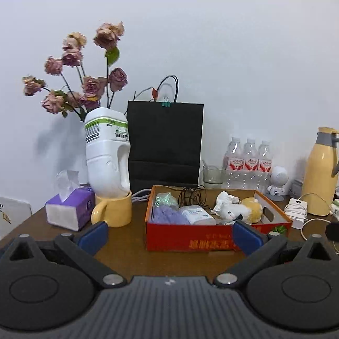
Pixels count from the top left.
Of the pair the purple tissue box at pixel 68,209 and the purple pouch at pixel 169,217, the one farther out is the purple pouch.
From the viewpoint of this photo, point 247,301 is 1.8 in away.
Out of the red-orange cardboard box at pixel 190,241 and the yellow thermos at pixel 324,169, the one further from the camera is the yellow thermos.
The Euclidean distance from point 247,218 to point 172,71 measures 22.4 in.
